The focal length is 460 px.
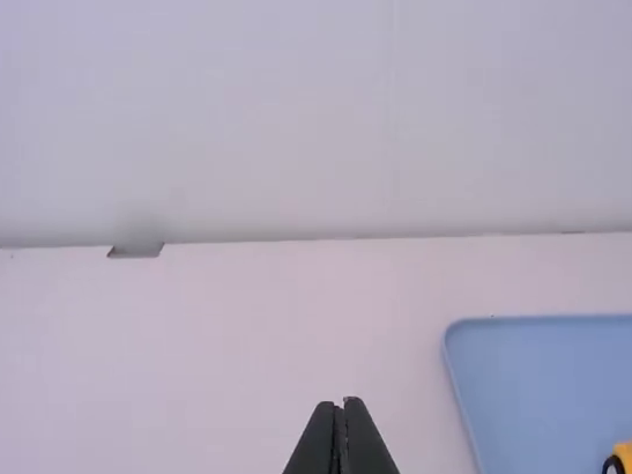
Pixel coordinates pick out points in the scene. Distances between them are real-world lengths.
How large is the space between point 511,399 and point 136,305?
0.375 m

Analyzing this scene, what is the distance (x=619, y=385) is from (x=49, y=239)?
68.0 cm

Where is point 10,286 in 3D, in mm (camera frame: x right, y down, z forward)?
(-345, 56, 523)

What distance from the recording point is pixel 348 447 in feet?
0.230

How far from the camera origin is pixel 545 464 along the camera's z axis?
0.303 metres

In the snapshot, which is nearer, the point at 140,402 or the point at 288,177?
the point at 140,402

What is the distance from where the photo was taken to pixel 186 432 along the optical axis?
0.345 meters

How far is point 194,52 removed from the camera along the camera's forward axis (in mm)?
503

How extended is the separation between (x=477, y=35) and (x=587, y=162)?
8.53 inches

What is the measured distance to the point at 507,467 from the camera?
0.994ft

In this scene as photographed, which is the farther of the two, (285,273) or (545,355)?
(285,273)

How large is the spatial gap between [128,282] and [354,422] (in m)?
0.493

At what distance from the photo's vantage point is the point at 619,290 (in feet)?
1.552

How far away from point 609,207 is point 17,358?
699 mm

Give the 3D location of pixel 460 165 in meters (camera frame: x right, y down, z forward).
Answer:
(0.180, -0.088, 0.559)

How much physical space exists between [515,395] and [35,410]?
39.1cm

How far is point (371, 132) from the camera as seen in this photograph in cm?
54.1

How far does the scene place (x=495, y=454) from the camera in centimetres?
31.2

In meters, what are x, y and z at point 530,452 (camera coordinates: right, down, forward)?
(0.155, 0.156, 0.312)

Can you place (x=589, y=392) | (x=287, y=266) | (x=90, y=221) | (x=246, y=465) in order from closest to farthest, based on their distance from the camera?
(x=246, y=465), (x=589, y=392), (x=287, y=266), (x=90, y=221)

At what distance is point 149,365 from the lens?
407mm

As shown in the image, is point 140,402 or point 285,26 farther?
point 285,26

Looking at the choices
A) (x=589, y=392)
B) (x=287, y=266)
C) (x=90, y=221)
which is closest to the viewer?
(x=589, y=392)
